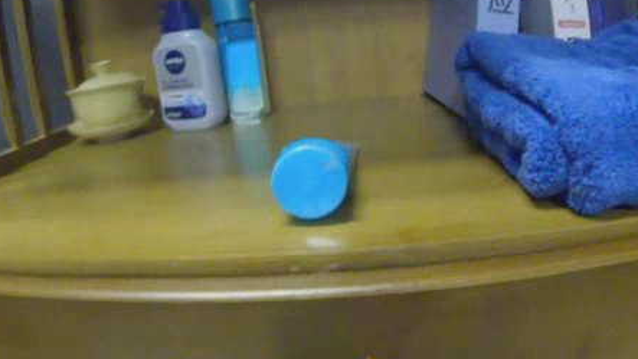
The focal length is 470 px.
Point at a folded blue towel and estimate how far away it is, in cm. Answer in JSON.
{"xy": [628, 110], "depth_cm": 14.1}
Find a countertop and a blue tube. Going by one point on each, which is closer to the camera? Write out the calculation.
Countertop: at (146, 211), depth ≈ 23.3 cm
Blue tube: at (314, 176), depth ≈ 18.7 cm
Comparison: 18.7 < 23.3
Closer: blue tube
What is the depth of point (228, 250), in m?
0.179
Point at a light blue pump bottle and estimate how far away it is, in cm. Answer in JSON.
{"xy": [238, 42], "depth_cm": 41.4}
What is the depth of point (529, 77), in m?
0.185
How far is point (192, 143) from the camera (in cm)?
38.3
